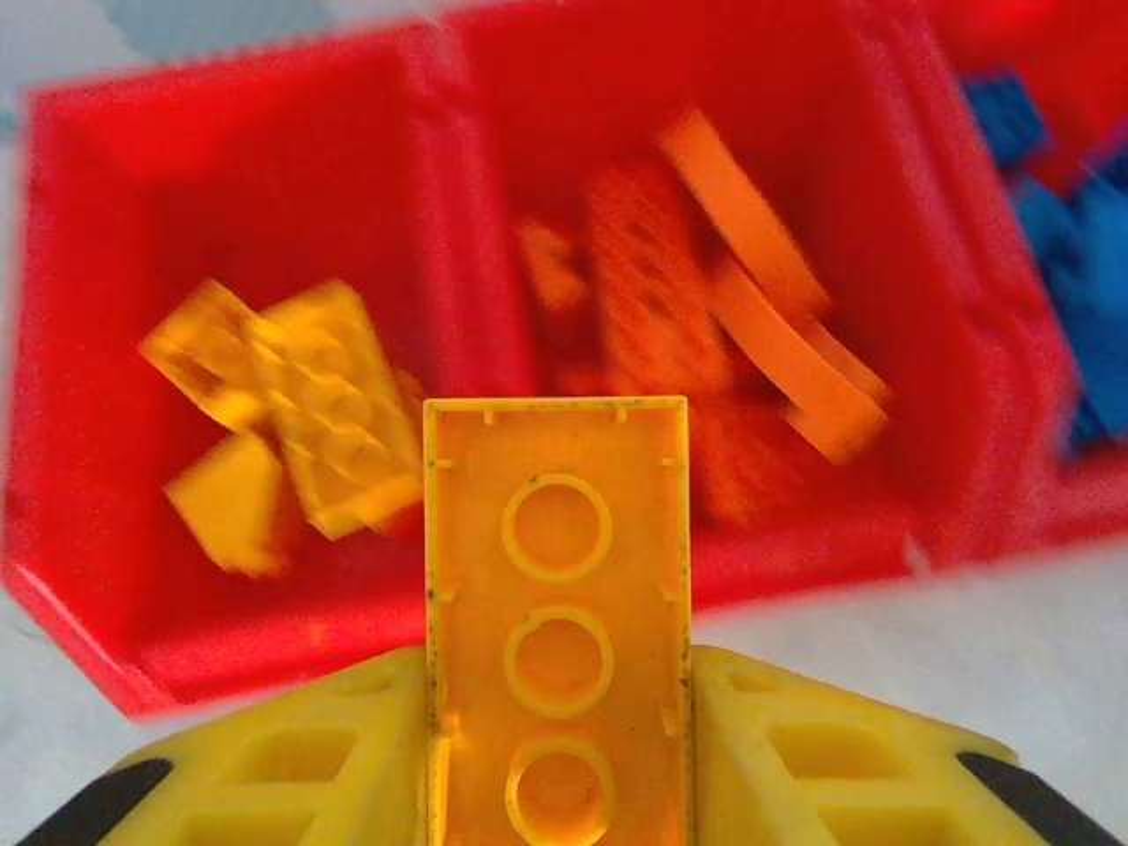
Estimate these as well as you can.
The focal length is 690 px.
I want to know how far the orange curved lego at x=737, y=210 is from the camera.
A: 32.6 centimetres
B: 7.2 centimetres
C: 11.9 centimetres
D: 19.7 centimetres
Answer:
D: 19.7 centimetres
Compute the real length of the orange curved lego at x=737, y=210.
A: 13.5 centimetres
B: 7.2 centimetres
C: 3.8 centimetres
Answer:
B: 7.2 centimetres
How wide is the orange curved lego at x=737, y=210, so I know how far to open the claw?
A: 11.2 centimetres
B: 5.8 centimetres
C: 1.5 centimetres
D: 3.0 centimetres
Answer:
C: 1.5 centimetres
